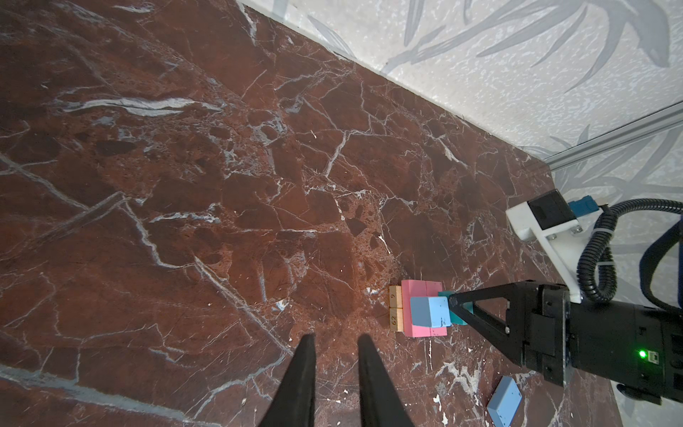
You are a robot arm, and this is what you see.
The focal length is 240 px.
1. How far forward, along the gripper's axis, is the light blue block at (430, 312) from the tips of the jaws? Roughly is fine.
The light blue block at (430, 312) is 5 inches ahead.
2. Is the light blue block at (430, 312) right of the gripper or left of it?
Should be right.
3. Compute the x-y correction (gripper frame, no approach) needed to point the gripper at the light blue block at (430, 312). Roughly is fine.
Aligning the claw with the light blue block at (430, 312) in the gripper's own frame takes 4 inches to the right and 5 inches down.
